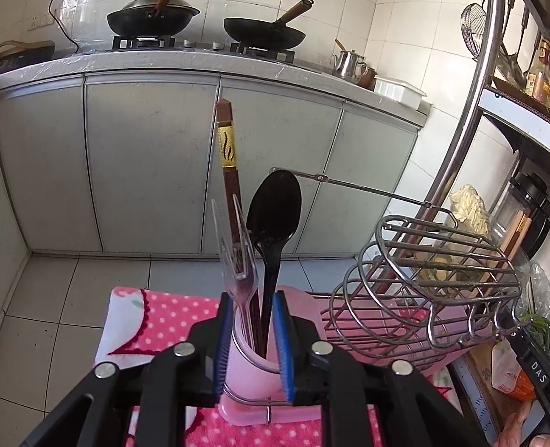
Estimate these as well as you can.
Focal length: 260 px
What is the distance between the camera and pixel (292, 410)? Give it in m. ~0.218 meters
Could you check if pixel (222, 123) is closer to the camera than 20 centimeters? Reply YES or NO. YES
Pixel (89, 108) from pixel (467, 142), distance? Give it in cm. ~91.5 centimeters
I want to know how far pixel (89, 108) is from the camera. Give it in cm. ~55.4 centimeters
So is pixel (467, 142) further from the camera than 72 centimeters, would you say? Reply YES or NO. NO
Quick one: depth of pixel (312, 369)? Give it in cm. ~7.2 centimeters
